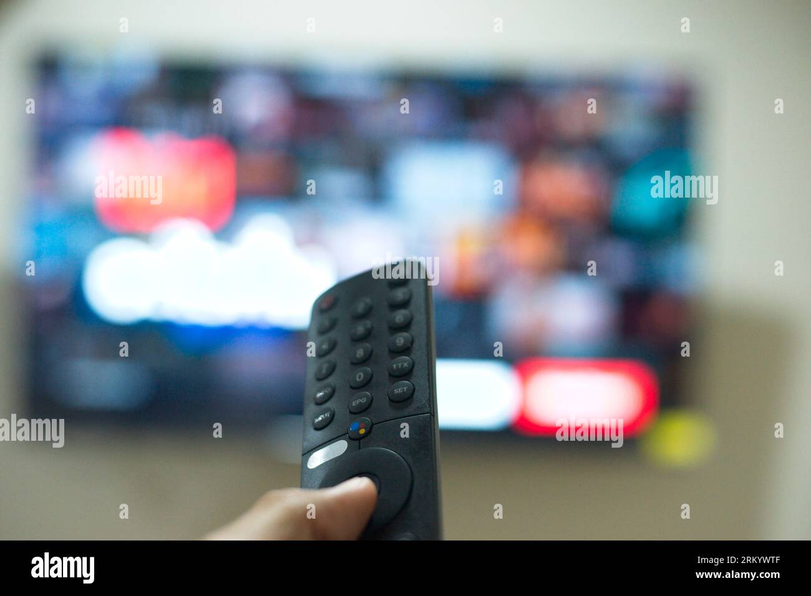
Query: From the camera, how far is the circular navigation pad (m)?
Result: 0.278
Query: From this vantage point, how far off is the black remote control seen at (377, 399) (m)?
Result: 0.297
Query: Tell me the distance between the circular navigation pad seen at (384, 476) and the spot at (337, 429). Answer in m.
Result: 0.029
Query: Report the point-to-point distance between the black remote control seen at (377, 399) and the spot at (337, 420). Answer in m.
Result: 0.016
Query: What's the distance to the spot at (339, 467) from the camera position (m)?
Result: 0.289
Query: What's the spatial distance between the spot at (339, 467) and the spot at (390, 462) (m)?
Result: 0.018
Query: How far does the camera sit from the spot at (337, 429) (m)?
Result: 0.299
